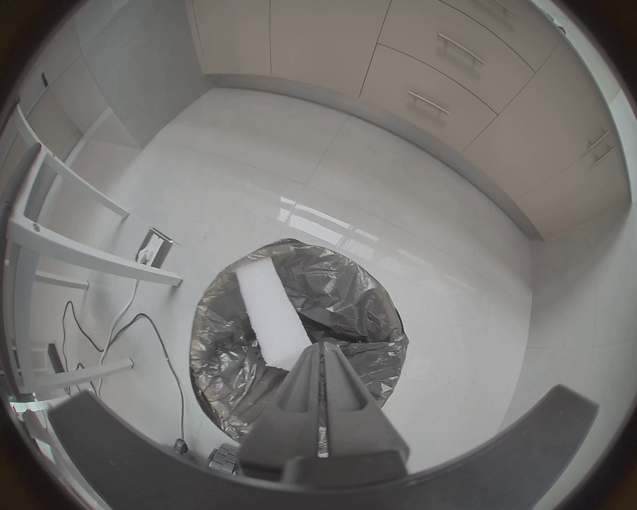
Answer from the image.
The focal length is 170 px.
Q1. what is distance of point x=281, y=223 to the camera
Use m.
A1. That's 0.452m.

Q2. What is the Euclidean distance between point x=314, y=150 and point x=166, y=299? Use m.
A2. Just about 0.641m.

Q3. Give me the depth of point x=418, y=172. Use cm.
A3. It's 57.3cm away.

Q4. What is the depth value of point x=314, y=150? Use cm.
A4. I'd estimate 53.2cm.

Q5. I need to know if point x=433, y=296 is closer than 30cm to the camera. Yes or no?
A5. No

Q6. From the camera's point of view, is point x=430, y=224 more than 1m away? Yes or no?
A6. No

